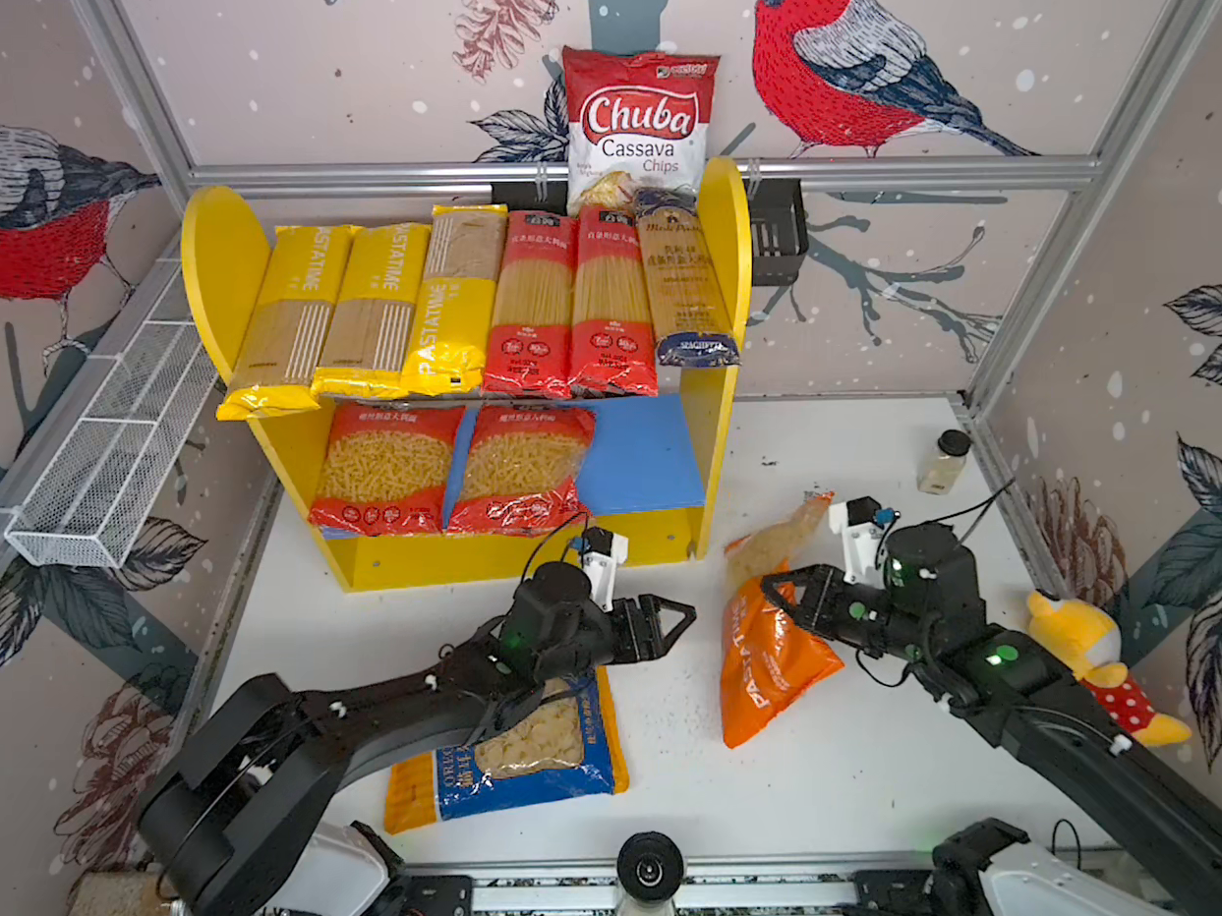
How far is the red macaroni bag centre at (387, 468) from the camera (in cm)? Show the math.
Edges: (322, 458), (452, 478)
Actual size ~ 17.0 cm
Size in pixels = sqrt((452 - 322)**2 + (478 - 458)**2) = 132 px
Focal length ~ 710 px
Distance from the camera = focal length * actual size / size in pixels = 710 * 17.0 / 132 = 91.4 cm
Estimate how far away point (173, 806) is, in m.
0.446
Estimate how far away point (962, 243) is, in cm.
106.1
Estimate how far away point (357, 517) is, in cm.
87.5
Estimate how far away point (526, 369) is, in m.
0.661
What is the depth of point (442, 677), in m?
0.602
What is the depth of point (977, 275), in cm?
108.8
